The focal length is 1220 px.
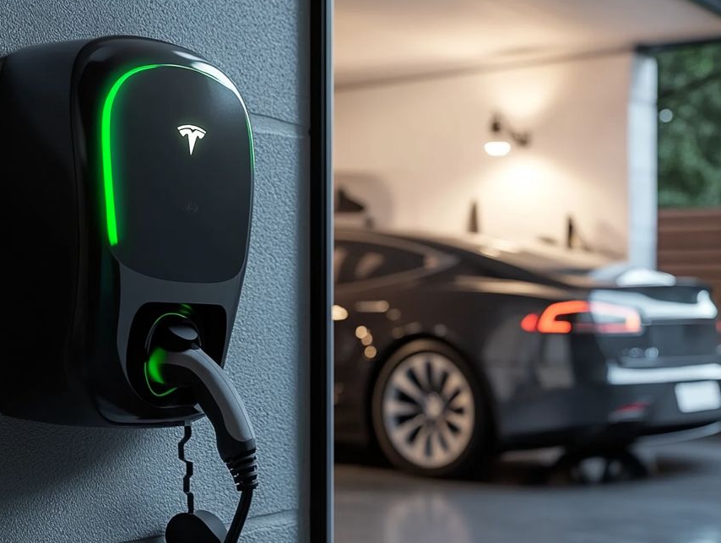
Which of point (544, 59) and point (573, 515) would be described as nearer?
point (573, 515)

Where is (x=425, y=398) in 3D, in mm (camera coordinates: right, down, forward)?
(310, 608, 5856)

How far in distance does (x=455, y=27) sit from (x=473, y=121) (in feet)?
3.70

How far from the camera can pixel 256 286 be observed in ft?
6.11

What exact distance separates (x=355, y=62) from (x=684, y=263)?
9.32 feet

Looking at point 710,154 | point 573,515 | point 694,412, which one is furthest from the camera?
point 710,154

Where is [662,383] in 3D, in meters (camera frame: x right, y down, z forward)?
(1.40, 0.52, 5.67)

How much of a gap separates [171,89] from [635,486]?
4610mm

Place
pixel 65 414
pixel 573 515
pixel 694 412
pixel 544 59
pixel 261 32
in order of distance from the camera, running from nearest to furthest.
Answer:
pixel 65 414, pixel 261 32, pixel 573 515, pixel 694 412, pixel 544 59

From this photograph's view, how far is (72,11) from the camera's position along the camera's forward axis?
1.61 meters

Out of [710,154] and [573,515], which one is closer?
[573,515]

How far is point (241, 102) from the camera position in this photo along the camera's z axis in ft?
5.10

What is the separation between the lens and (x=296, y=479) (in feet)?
6.36

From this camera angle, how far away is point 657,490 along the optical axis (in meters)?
5.58

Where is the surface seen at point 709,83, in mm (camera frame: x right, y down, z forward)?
(5673, -3059, 19888)

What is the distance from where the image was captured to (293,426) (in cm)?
193

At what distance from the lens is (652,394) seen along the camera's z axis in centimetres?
563

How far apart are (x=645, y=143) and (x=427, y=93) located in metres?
1.56

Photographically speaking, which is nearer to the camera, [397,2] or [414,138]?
[397,2]

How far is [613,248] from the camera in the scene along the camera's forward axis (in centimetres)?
743

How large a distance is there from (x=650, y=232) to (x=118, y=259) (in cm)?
648

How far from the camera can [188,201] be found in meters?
1.47

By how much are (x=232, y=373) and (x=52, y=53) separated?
565 millimetres
